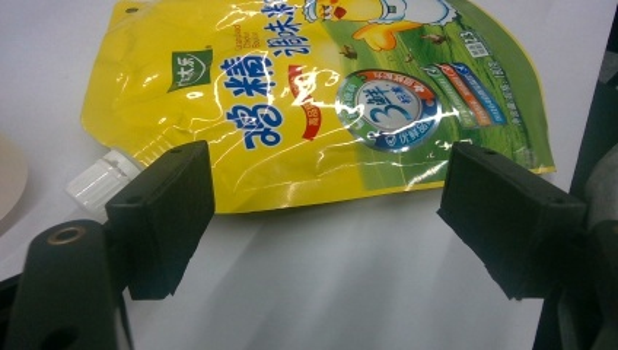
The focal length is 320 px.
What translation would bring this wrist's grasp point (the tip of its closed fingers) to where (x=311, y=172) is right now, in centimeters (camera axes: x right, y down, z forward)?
(-0.4, 0.4, 1.0)

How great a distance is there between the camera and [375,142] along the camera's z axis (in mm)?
124

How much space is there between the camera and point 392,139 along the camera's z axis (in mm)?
124

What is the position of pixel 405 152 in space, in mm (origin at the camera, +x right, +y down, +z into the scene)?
(38, -9, 124)

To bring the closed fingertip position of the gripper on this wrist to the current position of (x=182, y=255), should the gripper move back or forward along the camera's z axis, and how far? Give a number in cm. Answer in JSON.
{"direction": "back", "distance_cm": 2.8}

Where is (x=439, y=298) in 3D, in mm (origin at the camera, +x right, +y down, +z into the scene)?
(47, 44, 113)

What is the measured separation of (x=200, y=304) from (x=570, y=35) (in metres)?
0.26

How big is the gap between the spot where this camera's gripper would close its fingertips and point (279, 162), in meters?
0.02

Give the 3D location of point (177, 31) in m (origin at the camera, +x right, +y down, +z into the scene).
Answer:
(-0.067, -0.073, 0.160)

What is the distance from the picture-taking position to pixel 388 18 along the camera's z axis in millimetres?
160

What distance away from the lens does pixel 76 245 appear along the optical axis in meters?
0.06

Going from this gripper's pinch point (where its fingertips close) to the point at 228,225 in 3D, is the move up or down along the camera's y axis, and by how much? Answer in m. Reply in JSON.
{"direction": "down", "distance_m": 0.024}

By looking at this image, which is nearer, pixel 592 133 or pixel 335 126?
pixel 335 126

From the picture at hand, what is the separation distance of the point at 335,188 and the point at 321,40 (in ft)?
0.26

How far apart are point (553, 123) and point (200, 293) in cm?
18.3

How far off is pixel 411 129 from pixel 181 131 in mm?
90

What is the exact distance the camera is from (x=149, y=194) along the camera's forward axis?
0.07m

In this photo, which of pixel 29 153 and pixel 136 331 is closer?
pixel 136 331

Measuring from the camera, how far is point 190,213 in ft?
0.28

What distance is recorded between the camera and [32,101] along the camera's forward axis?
0.470 ft

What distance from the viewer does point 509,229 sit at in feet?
0.25

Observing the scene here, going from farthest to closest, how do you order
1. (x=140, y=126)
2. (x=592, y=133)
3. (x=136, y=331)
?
(x=592, y=133)
(x=140, y=126)
(x=136, y=331)

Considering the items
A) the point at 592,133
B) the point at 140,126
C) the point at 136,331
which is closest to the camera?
the point at 136,331

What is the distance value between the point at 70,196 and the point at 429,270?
0.414ft

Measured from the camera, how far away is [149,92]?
0.441ft
